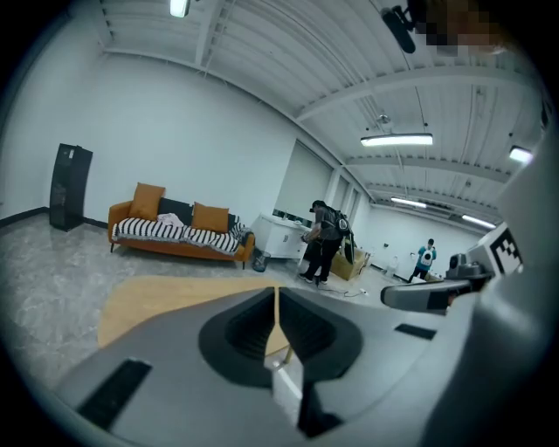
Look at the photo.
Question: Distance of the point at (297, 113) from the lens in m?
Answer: 2.05

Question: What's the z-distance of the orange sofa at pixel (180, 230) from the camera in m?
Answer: 1.32

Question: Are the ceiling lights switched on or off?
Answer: Switched on

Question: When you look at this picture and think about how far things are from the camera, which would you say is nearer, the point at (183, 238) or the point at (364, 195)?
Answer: point at (183, 238)

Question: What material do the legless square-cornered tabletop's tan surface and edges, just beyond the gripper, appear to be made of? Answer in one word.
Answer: Wood

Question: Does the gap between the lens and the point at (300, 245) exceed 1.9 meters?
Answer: Yep

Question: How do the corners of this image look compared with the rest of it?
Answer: Dark, almost black

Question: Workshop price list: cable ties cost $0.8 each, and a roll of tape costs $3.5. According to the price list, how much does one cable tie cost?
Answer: $0.8 each

